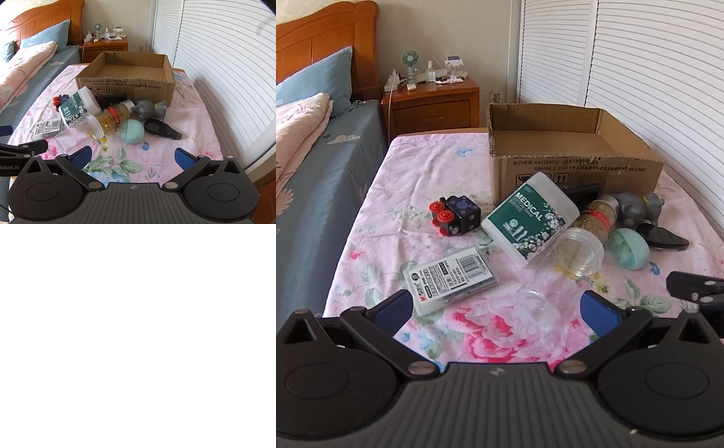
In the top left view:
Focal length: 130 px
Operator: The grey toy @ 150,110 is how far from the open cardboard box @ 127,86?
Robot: 3.2 inches
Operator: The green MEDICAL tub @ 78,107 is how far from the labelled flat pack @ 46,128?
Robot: 4.4 inches
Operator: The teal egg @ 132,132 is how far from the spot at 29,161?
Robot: 8.0 inches
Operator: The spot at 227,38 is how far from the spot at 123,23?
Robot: 53.0 inches
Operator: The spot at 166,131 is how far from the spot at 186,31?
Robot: 26.5 inches
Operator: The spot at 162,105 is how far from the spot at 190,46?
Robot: 21.1 inches
